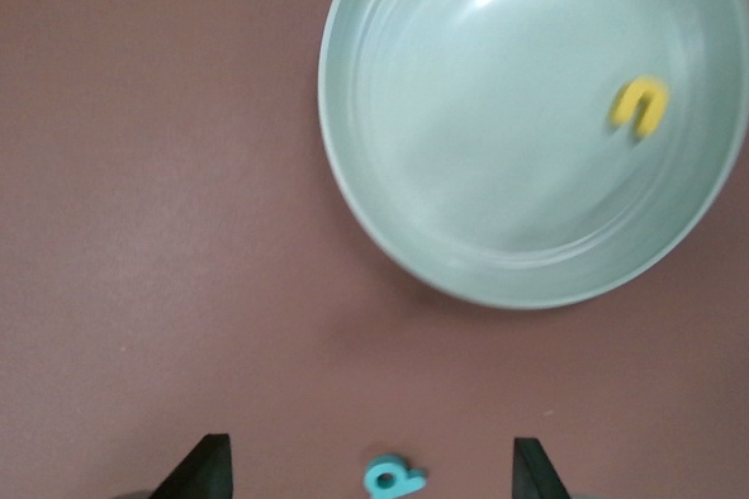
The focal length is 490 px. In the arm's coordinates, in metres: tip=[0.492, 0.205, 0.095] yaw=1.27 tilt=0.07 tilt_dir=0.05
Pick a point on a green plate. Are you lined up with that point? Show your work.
Green plate: at (474, 81)
Spot straight below the gripper: (382, 344)
Offset right in the picture ≈ 0.048 m
Offset up in the picture ≈ 0.135 m
Picture right, in the arm's axes = (cos(yaw), sin(yaw)) = (cos(1.27), sin(1.27)) = (0.296, 0.955)
Picture up, in the arm's axes = (-sin(yaw), cos(yaw)) = (-0.955, 0.296)
Move = offset right × picture right + offset up × picture up = 0.048 × (0.296, 0.955) + 0.135 × (-0.955, 0.296) = (-0.115, 0.086) m
Goal = tip + move = (0.492, 0.205) + (-0.115, 0.086) = (0.377, 0.291) m
Distance to move = √((-0.115)² + 0.086²) = 0.144 m
Lined up (within 0.02 m)? 0.144 ≥ 0.02, so no
